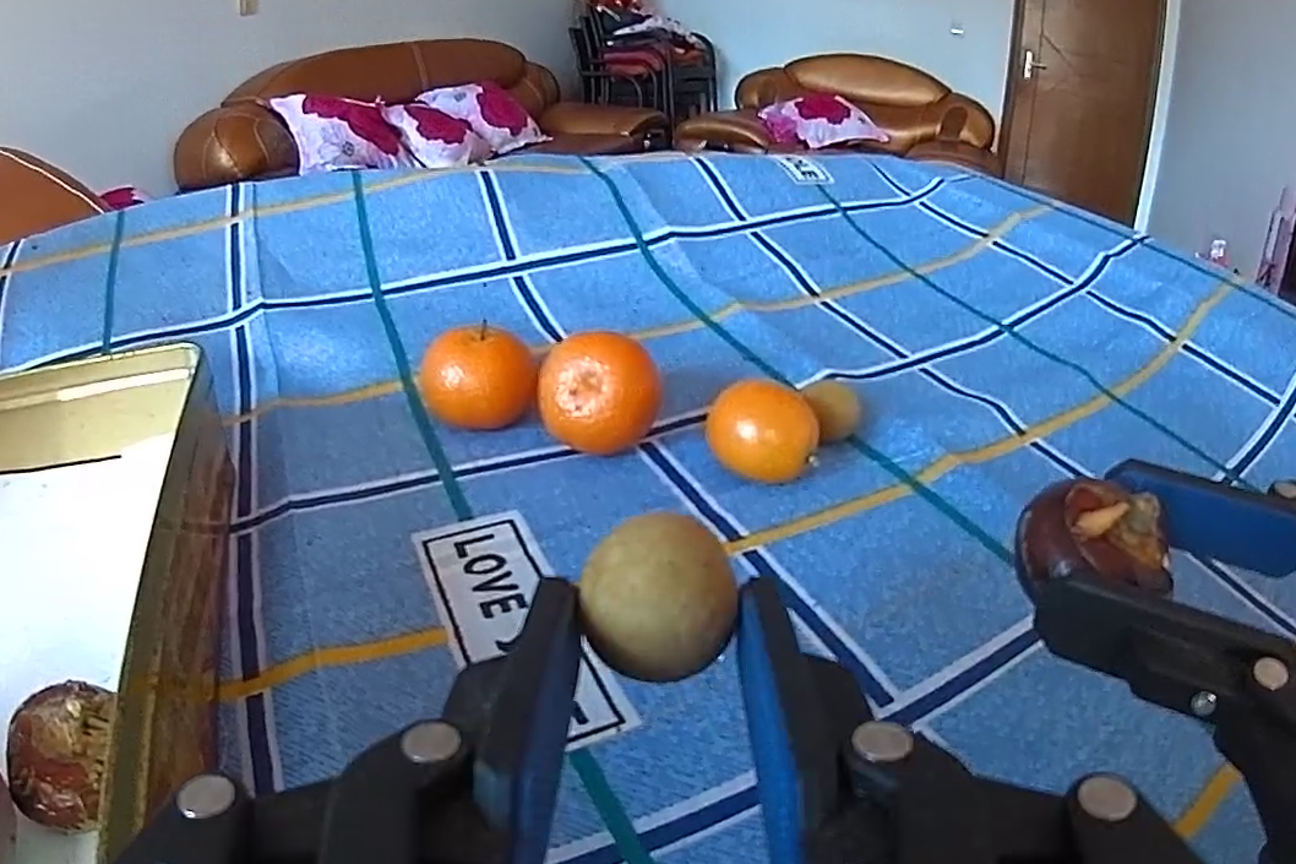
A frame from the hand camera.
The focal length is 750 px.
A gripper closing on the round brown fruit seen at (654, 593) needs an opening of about 2.4 cm.
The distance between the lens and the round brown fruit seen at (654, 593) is 10.8 cm.
